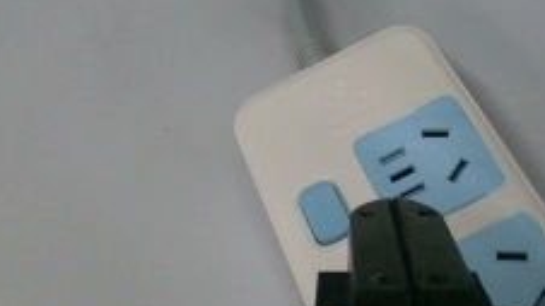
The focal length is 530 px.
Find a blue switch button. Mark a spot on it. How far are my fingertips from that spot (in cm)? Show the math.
Where the fingertips would meet: at (378, 232), depth ≈ 11.2 cm
Blue switch button: at (321, 203), depth ≈ 15.2 cm
Ahead = object depth − fingertip depth = 15.2 − 11.2 = 4.0 cm
Right of the fingertips ≈ -1.3 cm
Down from the fingertips ≈ -0.6 cm
Total distance = √(ahead² + right² + down²) = √(4.0² + (-1.3)² + (-0.6)²) = 4.2 cm
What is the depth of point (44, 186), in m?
0.212
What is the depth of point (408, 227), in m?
0.090
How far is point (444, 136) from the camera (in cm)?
15.2
